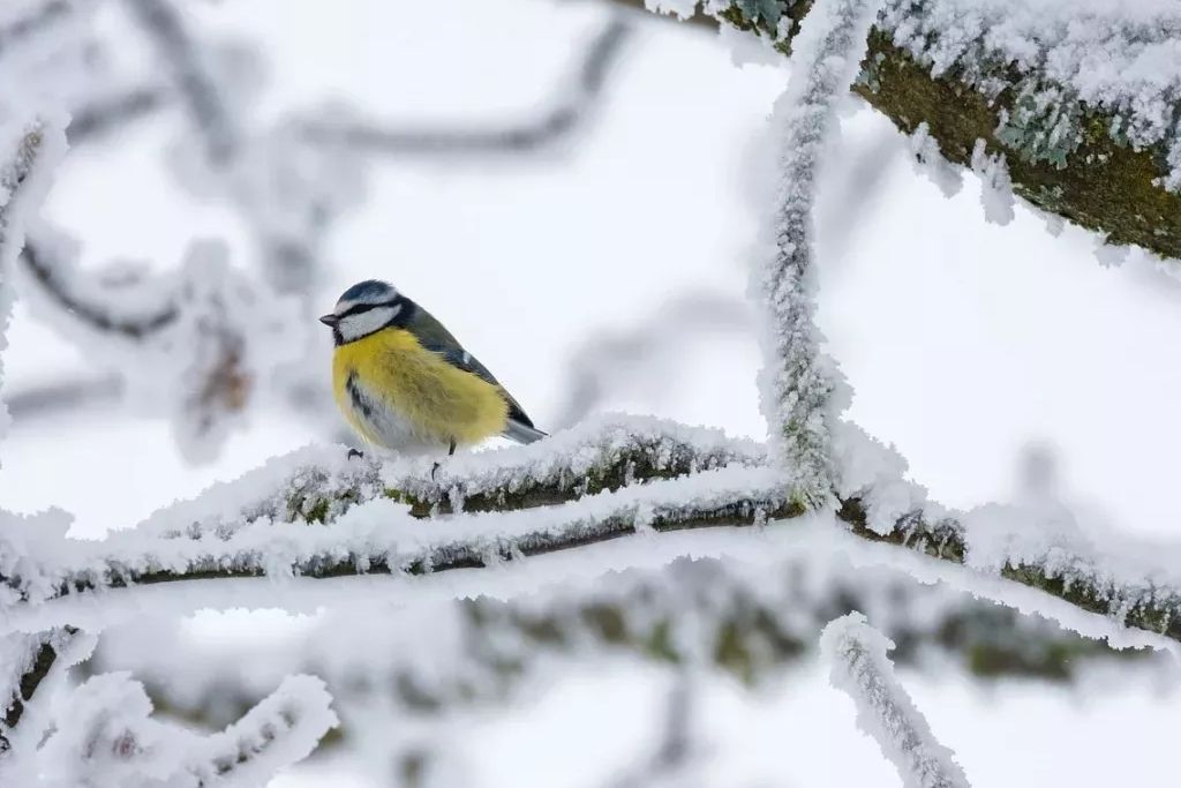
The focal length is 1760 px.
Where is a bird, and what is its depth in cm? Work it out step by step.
Position in the image: (412, 379)
Edges: (328, 314), (531, 442)
Apparent span = sqrt((531 - 328)^2 + (442 - 314)^2) = 240 px
Physical span: about 10.5 cm
Distance from the camera = focal length * physical span / apparent span = 1760 * 10.5 / 240 = 77.0 cm
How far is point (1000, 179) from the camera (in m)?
0.50
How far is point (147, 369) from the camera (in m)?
0.70
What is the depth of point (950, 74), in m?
0.49
